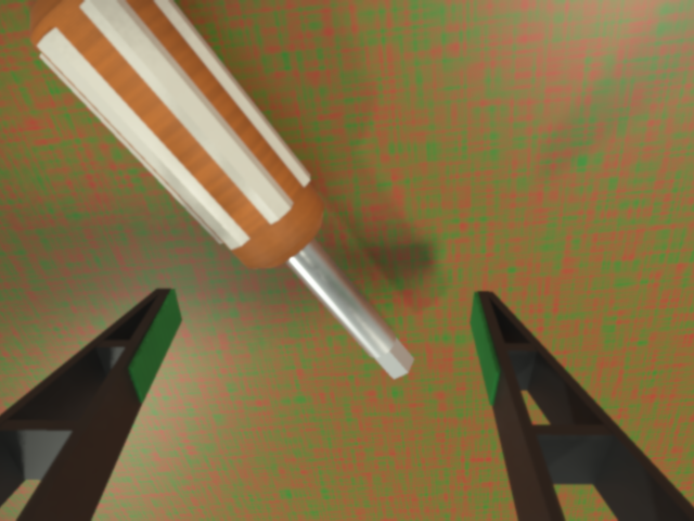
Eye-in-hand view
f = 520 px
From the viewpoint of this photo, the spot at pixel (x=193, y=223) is 14 centimetres away.
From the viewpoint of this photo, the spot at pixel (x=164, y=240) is 14 centimetres away.
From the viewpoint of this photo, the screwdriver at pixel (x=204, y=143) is 10 centimetres away.
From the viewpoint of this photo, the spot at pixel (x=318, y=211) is 11 centimetres away.
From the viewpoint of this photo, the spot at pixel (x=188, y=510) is 21 centimetres away.
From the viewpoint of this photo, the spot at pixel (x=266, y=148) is 11 centimetres away.
